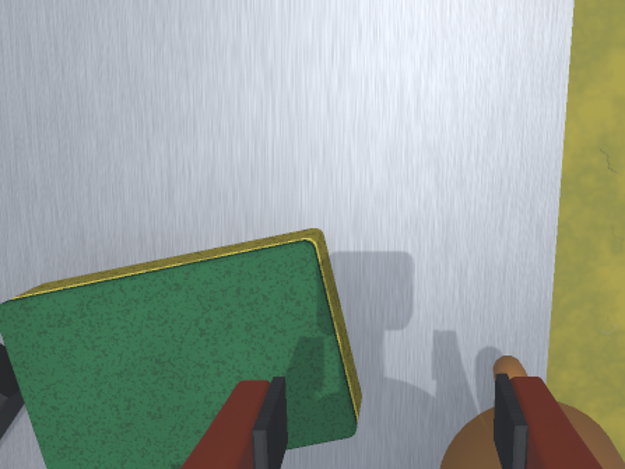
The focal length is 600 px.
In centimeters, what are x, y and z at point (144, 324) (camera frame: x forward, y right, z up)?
(22.0, -5.6, -3.0)

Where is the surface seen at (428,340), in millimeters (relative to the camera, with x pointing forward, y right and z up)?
(234, 46, -42)

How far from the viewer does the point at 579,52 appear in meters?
0.20

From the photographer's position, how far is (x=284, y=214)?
233 mm

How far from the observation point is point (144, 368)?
0.735 feet

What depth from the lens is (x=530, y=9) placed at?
0.666 feet

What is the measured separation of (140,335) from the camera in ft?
0.73

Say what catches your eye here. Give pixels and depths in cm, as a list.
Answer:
- sponge (178,354): 22.1 cm

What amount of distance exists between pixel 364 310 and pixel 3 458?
159mm

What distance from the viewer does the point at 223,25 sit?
22.2 centimetres

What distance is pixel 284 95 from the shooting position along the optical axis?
0.734 feet

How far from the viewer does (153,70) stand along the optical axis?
0.753ft
